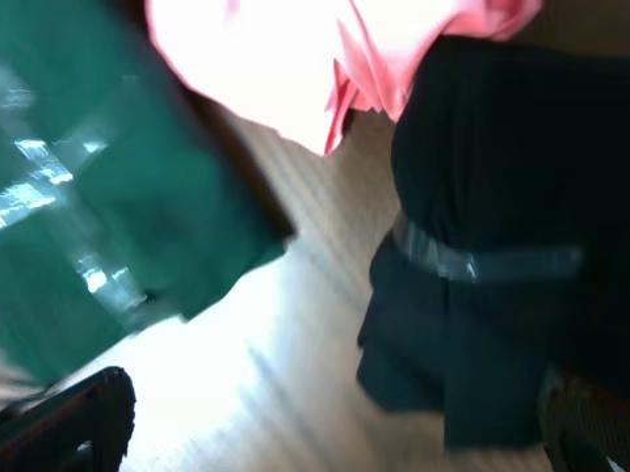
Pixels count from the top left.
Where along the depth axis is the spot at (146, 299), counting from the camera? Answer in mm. 185 millimetres.
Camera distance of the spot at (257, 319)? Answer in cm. 22.9 centimetres.
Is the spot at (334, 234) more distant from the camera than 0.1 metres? Yes.
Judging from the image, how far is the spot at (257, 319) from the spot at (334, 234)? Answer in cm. 6.2 centimetres.
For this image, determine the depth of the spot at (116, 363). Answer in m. 0.239 metres.
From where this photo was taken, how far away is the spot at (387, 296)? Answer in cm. 19.5 centimetres.
